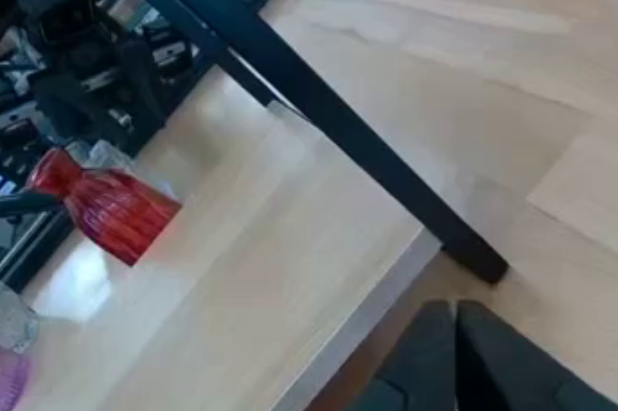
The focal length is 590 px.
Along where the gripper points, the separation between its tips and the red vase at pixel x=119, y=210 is 28 cm.
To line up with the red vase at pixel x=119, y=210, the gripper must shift left.
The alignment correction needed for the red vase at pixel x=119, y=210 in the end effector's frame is 20 cm to the left and 7 cm down.
